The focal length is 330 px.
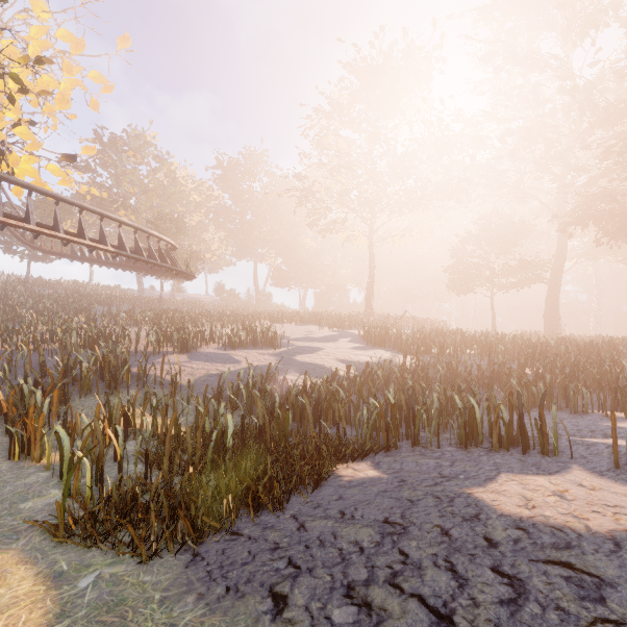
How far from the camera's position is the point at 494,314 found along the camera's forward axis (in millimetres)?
35467

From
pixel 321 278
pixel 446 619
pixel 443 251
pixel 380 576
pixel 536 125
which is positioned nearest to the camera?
pixel 446 619

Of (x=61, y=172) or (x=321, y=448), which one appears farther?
(x=61, y=172)

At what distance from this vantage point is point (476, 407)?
7230mm

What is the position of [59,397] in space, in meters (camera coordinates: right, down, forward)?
(-6.74, 2.24, 8.92)

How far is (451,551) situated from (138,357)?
14312mm

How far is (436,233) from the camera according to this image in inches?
2421

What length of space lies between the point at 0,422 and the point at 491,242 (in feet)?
124

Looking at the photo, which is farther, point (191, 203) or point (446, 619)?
point (191, 203)

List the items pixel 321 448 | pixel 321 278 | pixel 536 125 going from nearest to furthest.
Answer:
1. pixel 321 448
2. pixel 536 125
3. pixel 321 278

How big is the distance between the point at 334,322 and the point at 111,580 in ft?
82.2

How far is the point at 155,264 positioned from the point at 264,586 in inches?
630

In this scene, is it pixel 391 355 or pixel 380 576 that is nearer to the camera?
pixel 380 576

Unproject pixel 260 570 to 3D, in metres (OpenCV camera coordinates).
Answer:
(-0.49, 2.38, 3.05)

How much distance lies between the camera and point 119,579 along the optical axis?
9.73 ft

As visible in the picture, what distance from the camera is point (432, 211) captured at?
119 feet

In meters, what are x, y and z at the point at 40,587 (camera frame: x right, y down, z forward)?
(-2.37, 2.38, 2.88)

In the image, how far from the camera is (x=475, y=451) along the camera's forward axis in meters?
6.55

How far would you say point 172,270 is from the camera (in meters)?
17.5

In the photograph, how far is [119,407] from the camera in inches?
252

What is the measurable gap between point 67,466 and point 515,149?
33.8 meters

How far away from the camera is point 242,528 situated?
3.80 metres

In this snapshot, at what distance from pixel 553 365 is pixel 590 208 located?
18399mm
